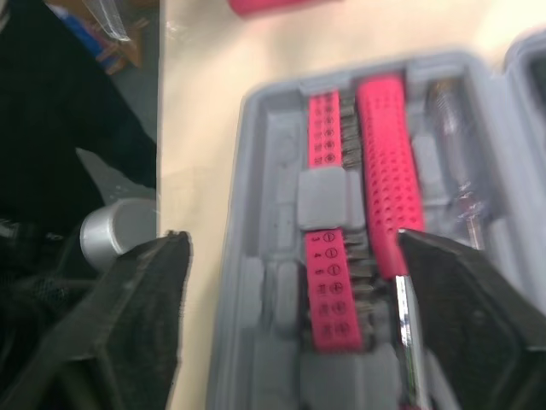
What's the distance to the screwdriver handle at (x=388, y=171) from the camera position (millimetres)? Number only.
149
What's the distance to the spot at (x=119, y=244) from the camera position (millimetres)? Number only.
330
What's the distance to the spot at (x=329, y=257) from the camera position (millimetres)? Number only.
141
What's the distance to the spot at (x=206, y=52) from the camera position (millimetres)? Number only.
274
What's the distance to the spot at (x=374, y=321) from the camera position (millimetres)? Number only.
129
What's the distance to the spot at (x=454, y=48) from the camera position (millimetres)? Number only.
165
